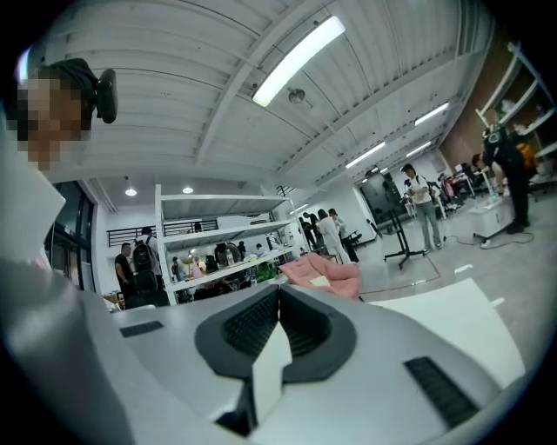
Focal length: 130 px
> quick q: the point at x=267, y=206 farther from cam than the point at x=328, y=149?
no
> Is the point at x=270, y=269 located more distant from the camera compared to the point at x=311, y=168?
no
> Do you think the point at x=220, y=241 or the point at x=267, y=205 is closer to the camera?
point at x=220, y=241
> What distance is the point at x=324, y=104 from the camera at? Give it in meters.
1.66
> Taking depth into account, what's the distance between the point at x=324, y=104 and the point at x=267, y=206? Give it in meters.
2.01
